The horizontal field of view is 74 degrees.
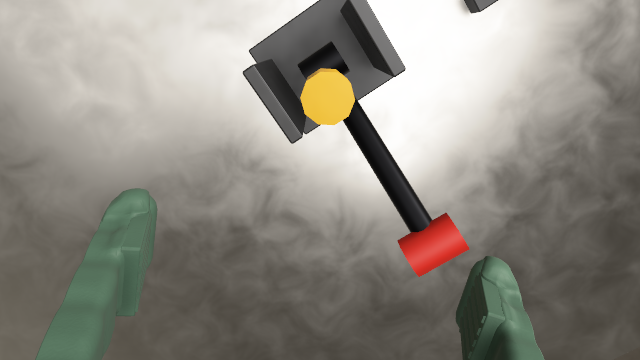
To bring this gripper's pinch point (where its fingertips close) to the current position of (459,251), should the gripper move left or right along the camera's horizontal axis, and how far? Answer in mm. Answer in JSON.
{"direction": "right", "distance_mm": 108}

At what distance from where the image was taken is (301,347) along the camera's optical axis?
2.071 ft

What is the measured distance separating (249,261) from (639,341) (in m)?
0.582

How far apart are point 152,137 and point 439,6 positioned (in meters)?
0.378

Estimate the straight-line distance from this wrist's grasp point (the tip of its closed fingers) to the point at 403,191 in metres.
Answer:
0.180

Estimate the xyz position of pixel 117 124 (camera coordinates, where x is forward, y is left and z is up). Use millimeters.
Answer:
(529, 251, 69)

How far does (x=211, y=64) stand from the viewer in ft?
1.662

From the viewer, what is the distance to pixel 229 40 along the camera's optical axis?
0.498 metres

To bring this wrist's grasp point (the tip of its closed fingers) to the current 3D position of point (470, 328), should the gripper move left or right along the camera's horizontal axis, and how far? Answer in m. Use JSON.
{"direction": "right", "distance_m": 0.056}

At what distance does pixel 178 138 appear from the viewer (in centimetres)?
53.4

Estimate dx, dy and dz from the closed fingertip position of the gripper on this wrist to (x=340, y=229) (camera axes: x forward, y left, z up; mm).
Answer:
(399, -30, -35)

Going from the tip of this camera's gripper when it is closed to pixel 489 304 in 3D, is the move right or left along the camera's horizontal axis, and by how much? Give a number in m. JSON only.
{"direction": "right", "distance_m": 0.059}

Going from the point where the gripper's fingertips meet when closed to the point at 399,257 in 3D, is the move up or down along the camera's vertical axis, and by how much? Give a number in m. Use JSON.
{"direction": "down", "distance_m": 0.075}

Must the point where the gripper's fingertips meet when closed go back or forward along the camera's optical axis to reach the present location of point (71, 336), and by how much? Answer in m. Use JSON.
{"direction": "back", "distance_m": 0.080}

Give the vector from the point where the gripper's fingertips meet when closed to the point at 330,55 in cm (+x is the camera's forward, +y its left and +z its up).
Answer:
(19.1, -1.2, 13.8)

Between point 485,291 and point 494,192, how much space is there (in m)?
0.441

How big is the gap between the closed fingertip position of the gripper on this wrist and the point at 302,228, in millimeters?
400

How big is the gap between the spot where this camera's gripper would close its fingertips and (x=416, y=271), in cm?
17.4

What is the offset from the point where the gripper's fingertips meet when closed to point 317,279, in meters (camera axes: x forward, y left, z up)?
(0.422, 0.001, -0.107)

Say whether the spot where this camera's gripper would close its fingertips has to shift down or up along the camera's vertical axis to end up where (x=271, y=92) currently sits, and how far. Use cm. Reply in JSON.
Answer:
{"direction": "up", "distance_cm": 10.1}
